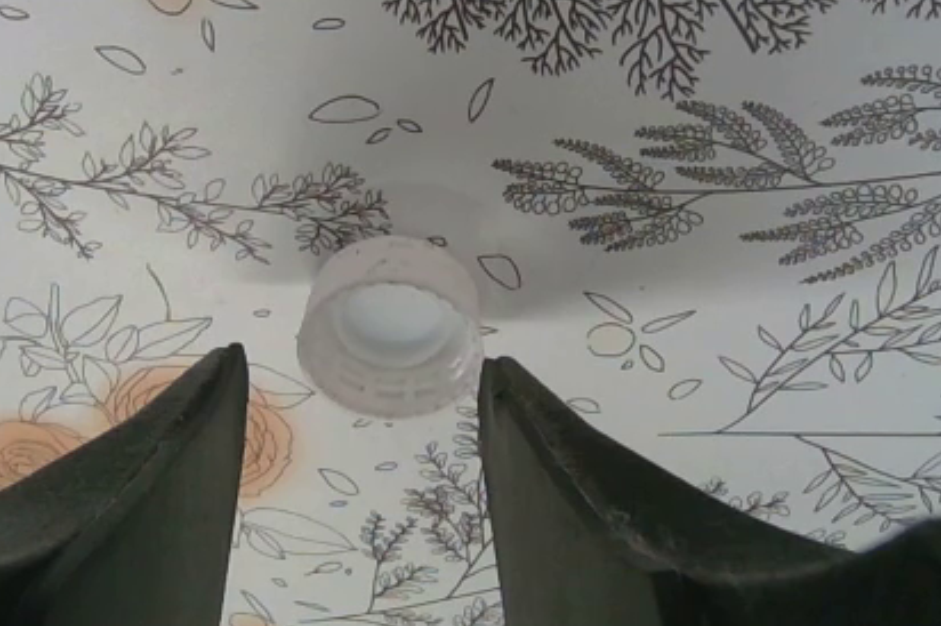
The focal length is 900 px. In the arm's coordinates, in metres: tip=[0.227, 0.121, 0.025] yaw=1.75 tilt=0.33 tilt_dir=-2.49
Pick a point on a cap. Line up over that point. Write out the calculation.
Cap: pixel (389, 323)
Spot straight below the gripper: (365, 347)
Error right in the picture ≈ 0.004 m
Error up in the picture ≈ 0.004 m
Picture right, in the arm's axes = (cos(yaw), sin(yaw)) = (cos(1.75), sin(1.75)) = (-0.178, 0.984)
Picture up, in the arm's axes = (-sin(yaw), cos(yaw)) = (-0.984, -0.178)
Move = error right × picture right + error up × picture up = 0.004 × (-0.178, 0.984) + 0.004 × (-0.984, -0.178) = (-0.005, 0.003) m
Target = tip + move = (0.227, 0.121) + (-0.005, 0.003) = (0.222, 0.124) m
Distance to move = √((-0.005)² + 0.003²) = 0.006 m
Lined up already (within 0.02 m)? 0.006 < 0.02, so yes
